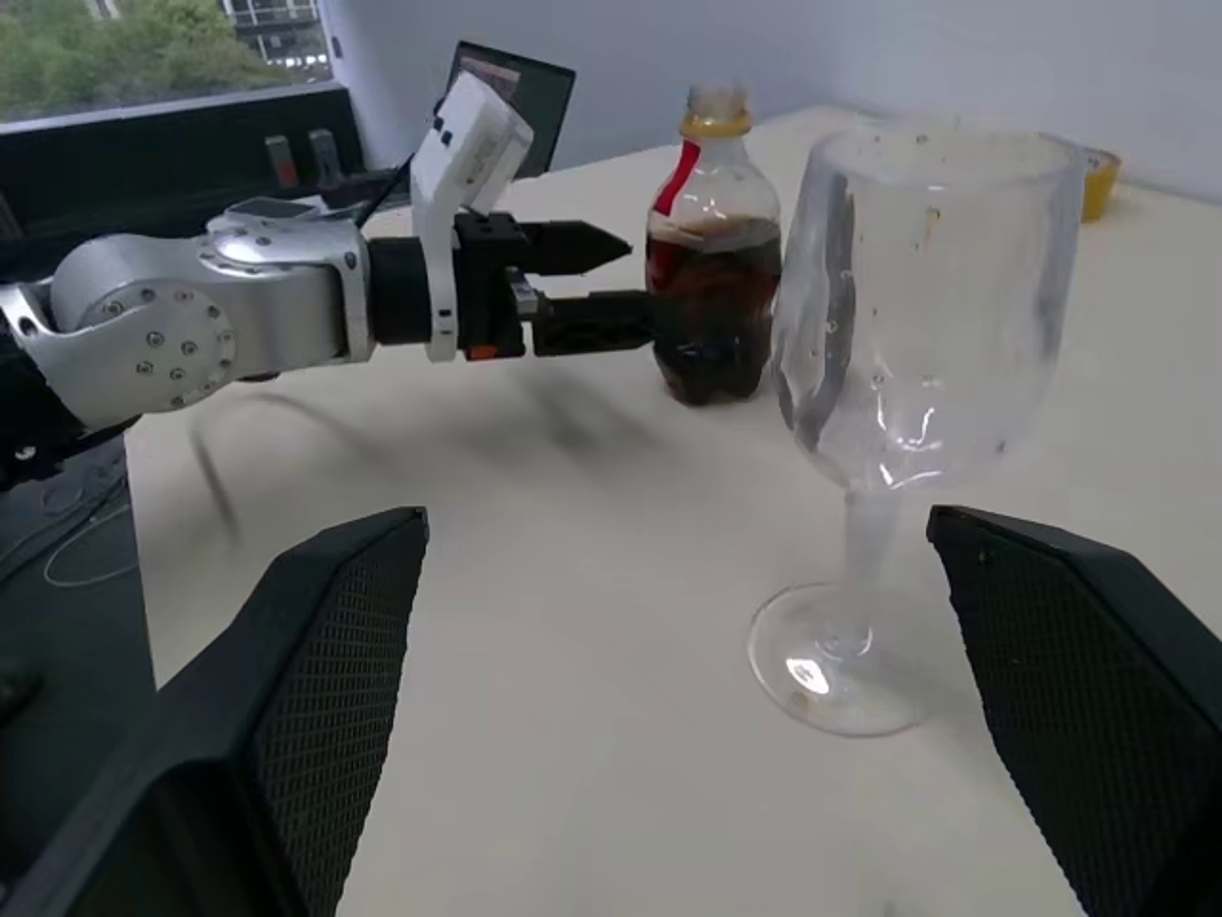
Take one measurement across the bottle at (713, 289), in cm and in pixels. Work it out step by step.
Physical size ≈ 14.8 cm
Endpoints: (713, 88), (713, 398)
Size in pixels = 398 - 88 = 310 px
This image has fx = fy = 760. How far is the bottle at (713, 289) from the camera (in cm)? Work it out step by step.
Depth = focal length * physical size / size in pixels = 760 * 14.8 / 310 = 36.3 cm
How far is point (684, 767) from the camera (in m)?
0.245
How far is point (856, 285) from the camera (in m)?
0.169
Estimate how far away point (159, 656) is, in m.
0.301
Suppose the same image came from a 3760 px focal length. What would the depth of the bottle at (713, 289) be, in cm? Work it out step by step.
Depth = focal length * physical size / size in pixels = 3760 * 14.8 / 310 = 179.5 cm
